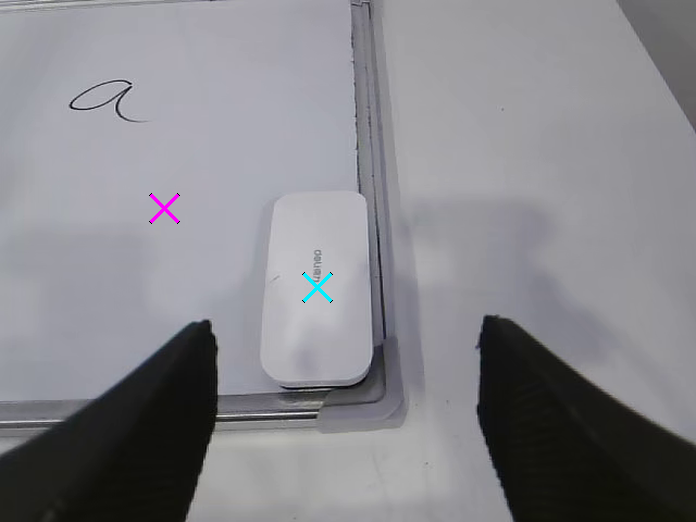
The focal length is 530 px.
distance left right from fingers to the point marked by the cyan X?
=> Left 1.4 cm
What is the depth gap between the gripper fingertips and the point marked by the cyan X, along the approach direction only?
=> Roughly 17.2 cm
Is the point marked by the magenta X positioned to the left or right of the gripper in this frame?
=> Left
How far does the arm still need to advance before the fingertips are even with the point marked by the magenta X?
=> Roughly 26.5 cm
